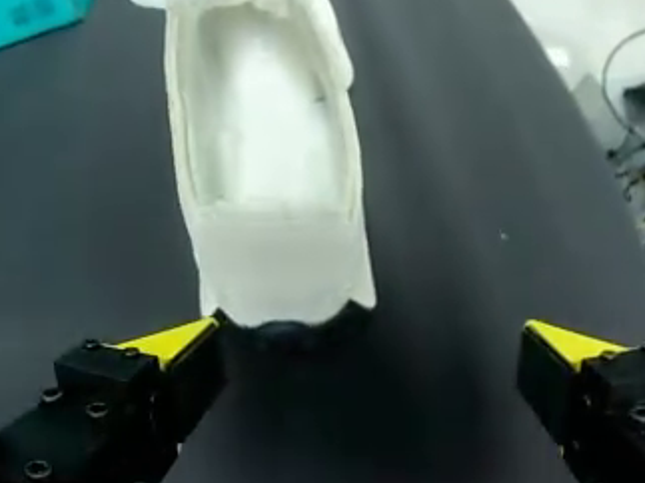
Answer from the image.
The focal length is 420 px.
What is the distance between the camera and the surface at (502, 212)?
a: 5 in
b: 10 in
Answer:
b
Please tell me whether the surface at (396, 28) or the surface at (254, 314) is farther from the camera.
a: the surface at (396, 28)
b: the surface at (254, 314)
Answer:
a
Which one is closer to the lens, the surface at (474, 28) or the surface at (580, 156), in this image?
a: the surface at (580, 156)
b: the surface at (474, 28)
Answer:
a
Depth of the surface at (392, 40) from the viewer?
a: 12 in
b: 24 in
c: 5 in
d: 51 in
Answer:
a
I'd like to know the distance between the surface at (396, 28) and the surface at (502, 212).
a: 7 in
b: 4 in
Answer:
a
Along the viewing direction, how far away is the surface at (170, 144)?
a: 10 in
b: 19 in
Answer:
a
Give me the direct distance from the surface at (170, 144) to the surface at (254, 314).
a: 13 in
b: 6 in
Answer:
b
